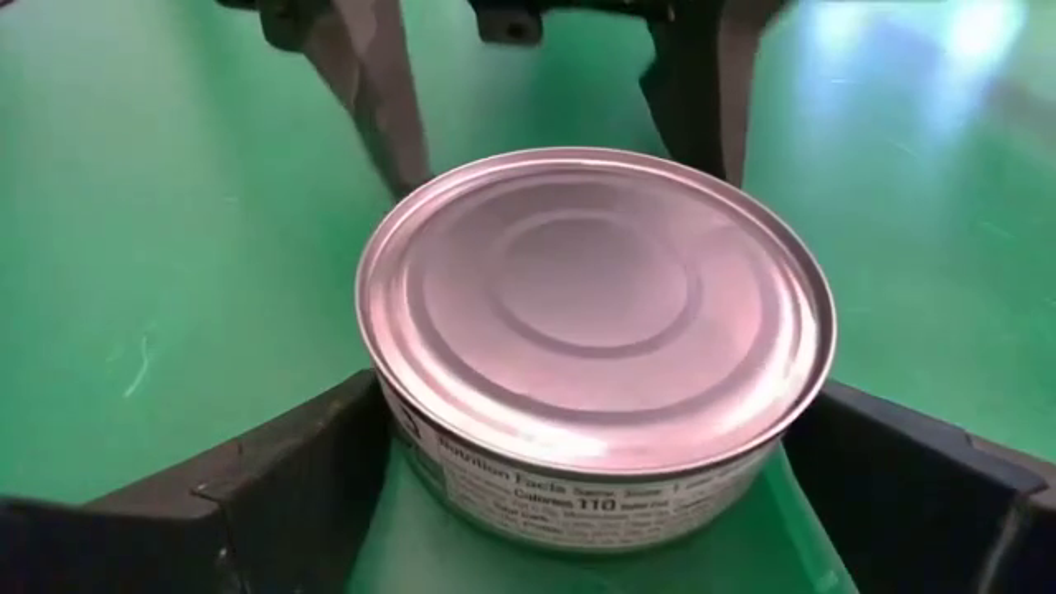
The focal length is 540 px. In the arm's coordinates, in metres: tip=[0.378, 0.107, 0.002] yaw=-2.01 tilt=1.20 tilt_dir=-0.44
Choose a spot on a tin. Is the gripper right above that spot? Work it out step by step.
Tin: at (594, 314)
Where the gripper would land: (585, 389)
Error right in the image ≈ 0.000 m
Error up in the image ≈ 0.001 m
Image right, in the arm's axes = (cos(yaw), sin(yaw)) = (cos(-2.01), sin(-2.01)) = (-0.425, -0.905)
Image up, in the arm's axes = (-sin(yaw), cos(yaw)) = (0.905, -0.425)
Move = error right × image right + error up × image up = 0.000 × (-0.425, -0.905) + 0.001 × (0.905, -0.425) = (0.001, 0.000) m
Goal = tip + move = (0.378, 0.107) + (0.001, 0.000) = (0.379, 0.107) m
Distance to move = √(0.001² + 0.000²) = 0.001 m
Lined up (within 0.02 m)? 0.001 < 0.02, so yes
